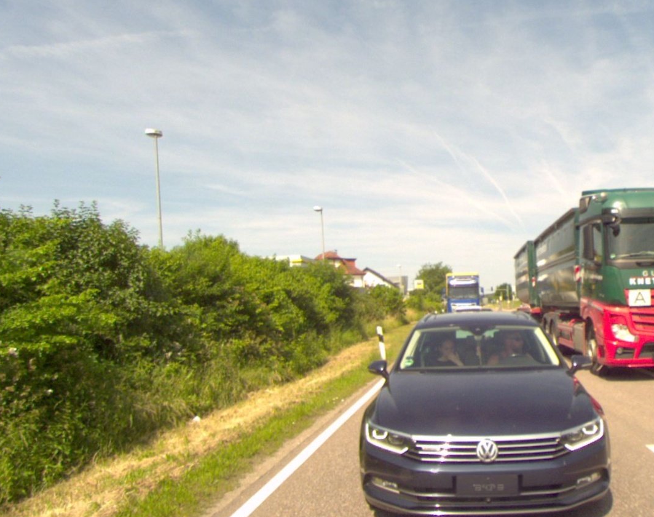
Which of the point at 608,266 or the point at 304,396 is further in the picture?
the point at 304,396

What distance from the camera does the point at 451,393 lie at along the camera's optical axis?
4.27 m

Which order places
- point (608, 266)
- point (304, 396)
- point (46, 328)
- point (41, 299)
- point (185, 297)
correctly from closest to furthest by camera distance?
point (46, 328), point (608, 266), point (41, 299), point (304, 396), point (185, 297)

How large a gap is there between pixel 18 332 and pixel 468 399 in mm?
5816

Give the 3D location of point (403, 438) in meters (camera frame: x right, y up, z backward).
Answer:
(0.53, -1.19, -3.63)

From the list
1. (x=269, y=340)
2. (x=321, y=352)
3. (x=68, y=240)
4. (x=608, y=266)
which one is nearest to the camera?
(x=608, y=266)

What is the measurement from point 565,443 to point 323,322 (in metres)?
19.9

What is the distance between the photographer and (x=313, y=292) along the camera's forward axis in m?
21.4

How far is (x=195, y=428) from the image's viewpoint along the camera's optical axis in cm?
1065

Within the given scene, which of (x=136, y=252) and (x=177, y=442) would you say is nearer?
(x=177, y=442)

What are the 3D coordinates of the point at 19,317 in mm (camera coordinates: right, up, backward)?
(-3764, -821, -8463)

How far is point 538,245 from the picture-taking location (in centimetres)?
1803

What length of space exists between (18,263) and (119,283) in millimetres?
2835

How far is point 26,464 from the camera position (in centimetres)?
738

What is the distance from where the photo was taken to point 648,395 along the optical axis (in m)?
8.35

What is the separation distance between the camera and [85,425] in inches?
337

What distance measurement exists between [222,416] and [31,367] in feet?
13.1

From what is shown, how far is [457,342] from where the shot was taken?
520cm

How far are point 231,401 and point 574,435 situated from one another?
9669mm

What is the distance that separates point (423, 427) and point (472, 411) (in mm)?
411

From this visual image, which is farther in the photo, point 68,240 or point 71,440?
point 68,240

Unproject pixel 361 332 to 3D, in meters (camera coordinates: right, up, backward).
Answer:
(1.98, -3.60, -27.61)

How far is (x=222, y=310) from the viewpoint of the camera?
1576 centimetres
